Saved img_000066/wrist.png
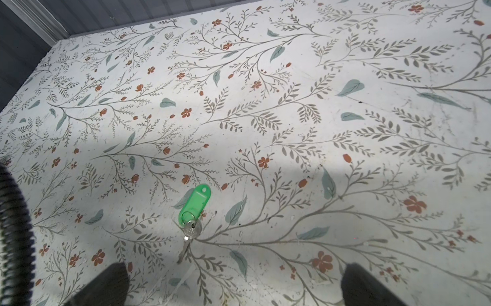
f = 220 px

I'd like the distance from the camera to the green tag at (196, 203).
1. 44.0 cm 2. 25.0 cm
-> 2.
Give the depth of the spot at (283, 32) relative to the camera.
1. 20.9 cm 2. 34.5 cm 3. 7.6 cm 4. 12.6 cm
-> 2.
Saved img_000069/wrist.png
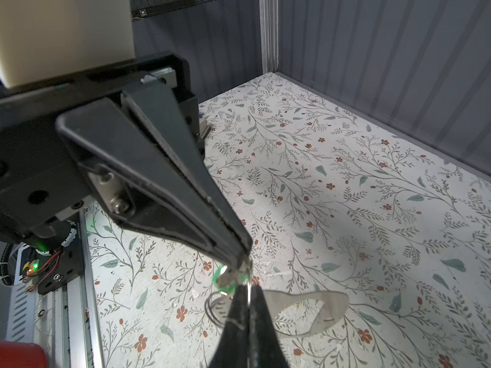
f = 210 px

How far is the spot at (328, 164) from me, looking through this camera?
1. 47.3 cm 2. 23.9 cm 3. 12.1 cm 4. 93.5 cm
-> 1.
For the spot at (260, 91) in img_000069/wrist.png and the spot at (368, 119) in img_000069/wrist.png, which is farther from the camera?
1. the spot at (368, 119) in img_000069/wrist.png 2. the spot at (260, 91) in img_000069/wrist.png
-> 2.
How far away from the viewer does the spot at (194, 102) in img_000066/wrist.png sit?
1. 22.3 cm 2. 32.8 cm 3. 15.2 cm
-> 2.
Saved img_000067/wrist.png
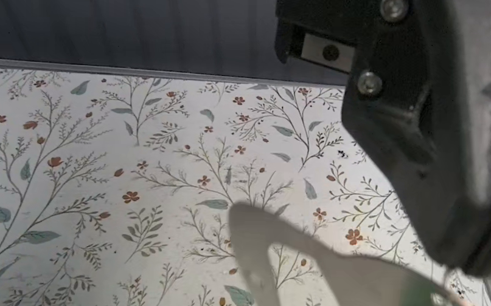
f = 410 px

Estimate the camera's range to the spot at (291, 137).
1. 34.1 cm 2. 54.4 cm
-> 2.
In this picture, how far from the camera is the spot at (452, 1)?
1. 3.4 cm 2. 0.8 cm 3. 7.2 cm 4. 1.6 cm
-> 3.
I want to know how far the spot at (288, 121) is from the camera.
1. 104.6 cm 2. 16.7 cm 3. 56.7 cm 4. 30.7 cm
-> 3.
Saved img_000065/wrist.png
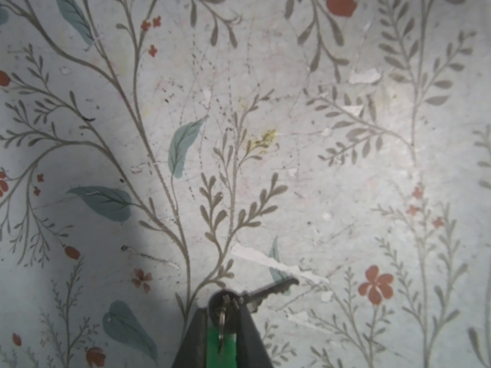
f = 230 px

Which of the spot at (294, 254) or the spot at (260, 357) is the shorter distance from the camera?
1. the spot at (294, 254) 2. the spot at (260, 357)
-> 2.
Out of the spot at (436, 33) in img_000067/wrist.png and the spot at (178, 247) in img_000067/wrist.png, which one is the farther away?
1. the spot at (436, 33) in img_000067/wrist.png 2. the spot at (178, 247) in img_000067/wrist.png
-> 2.
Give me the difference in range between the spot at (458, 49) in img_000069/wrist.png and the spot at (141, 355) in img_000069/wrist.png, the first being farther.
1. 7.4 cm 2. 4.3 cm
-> 1.
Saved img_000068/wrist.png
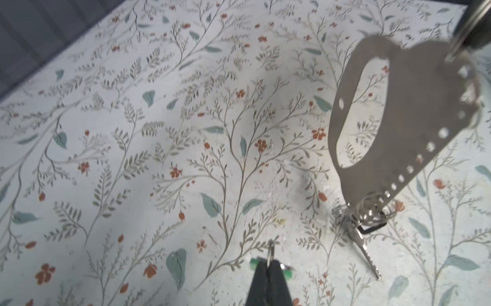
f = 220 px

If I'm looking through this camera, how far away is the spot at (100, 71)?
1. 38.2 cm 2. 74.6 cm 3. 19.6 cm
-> 1.
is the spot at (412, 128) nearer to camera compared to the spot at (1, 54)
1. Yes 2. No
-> 1.
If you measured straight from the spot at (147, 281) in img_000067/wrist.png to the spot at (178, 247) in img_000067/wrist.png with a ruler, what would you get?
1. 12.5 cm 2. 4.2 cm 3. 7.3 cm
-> 2.
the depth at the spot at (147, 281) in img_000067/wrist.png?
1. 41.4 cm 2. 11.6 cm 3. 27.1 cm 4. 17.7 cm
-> 1.
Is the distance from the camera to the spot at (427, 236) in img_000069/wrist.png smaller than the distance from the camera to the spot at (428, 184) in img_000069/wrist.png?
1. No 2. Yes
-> 2.
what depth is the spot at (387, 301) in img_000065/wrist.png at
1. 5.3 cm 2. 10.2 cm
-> 2.
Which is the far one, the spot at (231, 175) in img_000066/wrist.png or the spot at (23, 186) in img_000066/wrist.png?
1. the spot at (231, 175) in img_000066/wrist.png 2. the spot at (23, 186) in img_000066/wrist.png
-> 2.
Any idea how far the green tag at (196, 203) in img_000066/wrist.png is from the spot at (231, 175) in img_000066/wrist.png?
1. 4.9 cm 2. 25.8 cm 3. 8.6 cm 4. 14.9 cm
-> 1.
